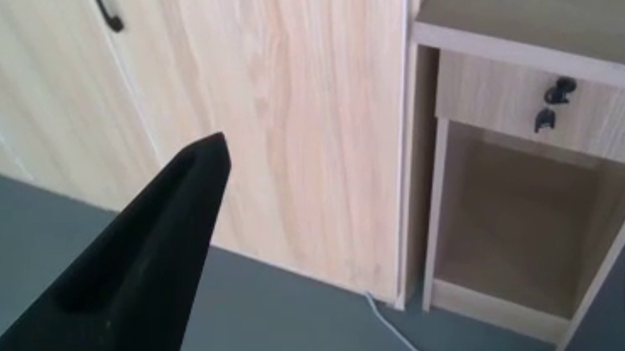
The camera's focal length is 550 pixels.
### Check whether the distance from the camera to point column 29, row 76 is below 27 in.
No.

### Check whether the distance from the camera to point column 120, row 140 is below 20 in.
No.

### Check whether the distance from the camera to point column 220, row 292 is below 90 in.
Yes.

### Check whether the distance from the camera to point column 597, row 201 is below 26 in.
No.

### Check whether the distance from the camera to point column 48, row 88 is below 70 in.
Yes.

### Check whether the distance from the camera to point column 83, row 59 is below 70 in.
Yes.

